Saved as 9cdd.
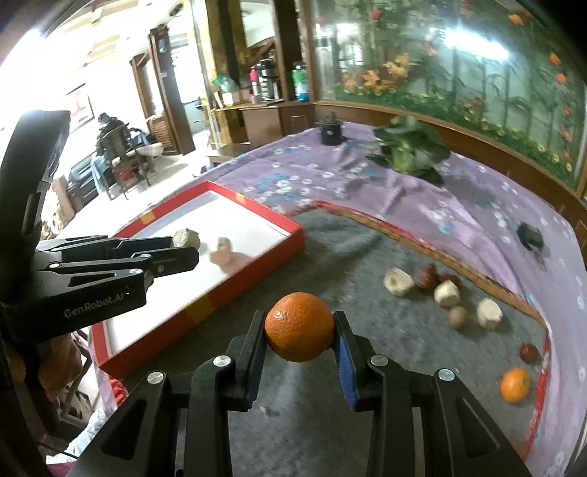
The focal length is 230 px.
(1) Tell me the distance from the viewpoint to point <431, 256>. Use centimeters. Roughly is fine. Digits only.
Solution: 23
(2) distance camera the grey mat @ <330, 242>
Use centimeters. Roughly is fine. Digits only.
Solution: 27
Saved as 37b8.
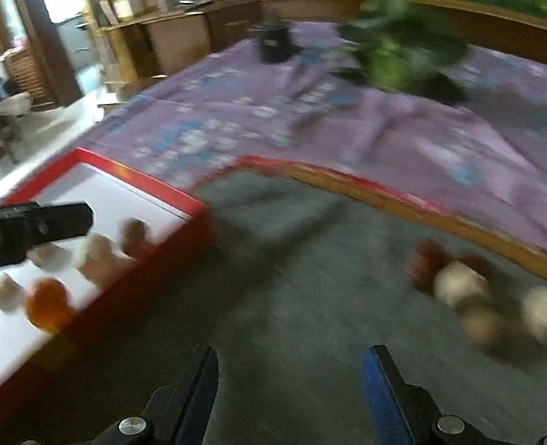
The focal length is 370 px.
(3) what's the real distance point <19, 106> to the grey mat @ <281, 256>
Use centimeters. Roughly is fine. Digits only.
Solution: 335
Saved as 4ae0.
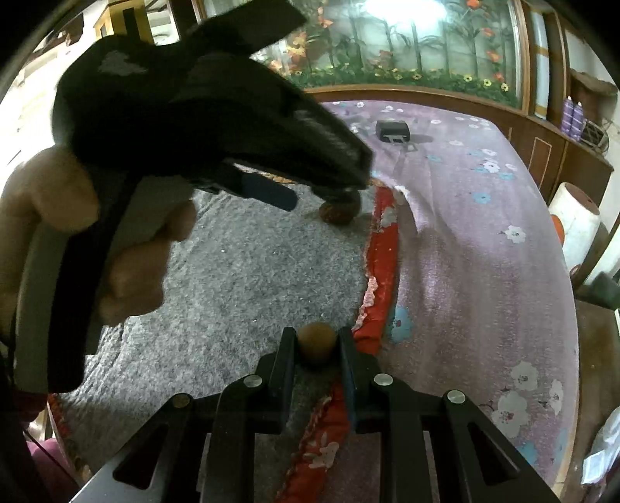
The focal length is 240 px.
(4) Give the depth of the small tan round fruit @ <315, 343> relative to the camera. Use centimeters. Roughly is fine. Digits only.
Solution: 11
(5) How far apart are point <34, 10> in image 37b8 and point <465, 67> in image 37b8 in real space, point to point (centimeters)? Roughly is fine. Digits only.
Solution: 379
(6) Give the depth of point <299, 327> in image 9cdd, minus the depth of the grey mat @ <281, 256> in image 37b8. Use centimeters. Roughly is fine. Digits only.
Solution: -14
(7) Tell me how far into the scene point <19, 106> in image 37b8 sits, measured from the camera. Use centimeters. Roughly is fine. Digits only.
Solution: 251
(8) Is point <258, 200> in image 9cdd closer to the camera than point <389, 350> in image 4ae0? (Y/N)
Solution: N
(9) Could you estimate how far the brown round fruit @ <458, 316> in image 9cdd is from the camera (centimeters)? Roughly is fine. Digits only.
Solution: 16
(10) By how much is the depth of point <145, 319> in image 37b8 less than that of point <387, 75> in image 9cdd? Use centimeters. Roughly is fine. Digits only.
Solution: 67
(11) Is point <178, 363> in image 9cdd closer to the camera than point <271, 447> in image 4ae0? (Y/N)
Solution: N
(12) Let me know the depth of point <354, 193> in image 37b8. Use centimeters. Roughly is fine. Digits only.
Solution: 26
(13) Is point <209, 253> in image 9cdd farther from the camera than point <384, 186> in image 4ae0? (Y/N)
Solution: Y
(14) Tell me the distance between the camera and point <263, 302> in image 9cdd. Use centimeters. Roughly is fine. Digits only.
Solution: 22
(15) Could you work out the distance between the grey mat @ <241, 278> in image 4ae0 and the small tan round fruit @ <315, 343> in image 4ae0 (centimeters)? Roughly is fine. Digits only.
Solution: 9
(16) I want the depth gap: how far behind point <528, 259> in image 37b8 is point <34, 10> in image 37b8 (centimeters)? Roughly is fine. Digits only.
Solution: 234
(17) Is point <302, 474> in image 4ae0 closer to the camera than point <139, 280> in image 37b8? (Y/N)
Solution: Y
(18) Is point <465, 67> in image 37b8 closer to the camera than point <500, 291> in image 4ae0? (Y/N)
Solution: N
